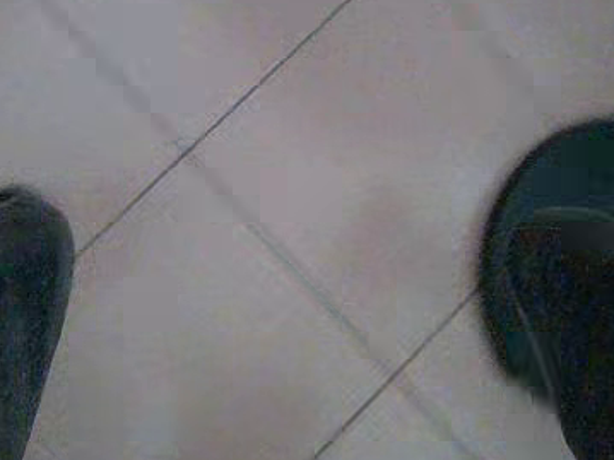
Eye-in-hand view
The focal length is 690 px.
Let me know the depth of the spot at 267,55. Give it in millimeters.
673 millimeters
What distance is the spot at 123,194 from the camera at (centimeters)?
63.6 centimeters
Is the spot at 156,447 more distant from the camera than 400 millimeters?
yes
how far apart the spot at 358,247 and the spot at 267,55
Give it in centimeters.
21.0 centimeters
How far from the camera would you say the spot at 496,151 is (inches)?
29.6 inches
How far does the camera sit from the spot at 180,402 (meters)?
0.659 meters
